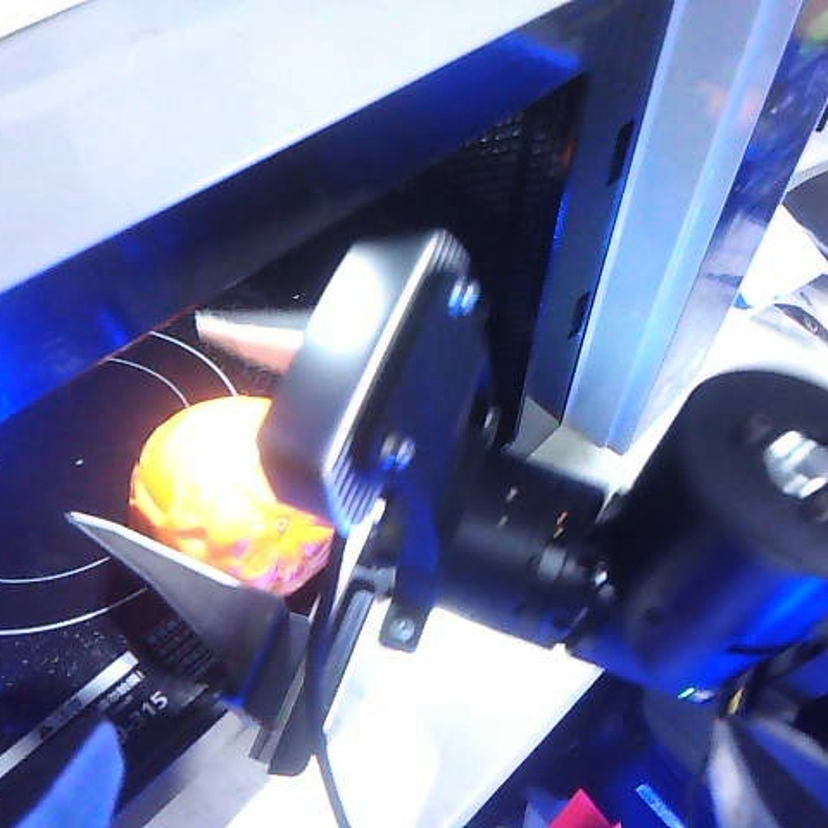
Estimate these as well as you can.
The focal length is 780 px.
How far does the TCP still need to travel forward to reach the level of the orange, in m? Just the number. Answer: 0.128
which way to nudge the arm for the orange, left or right Answer: left
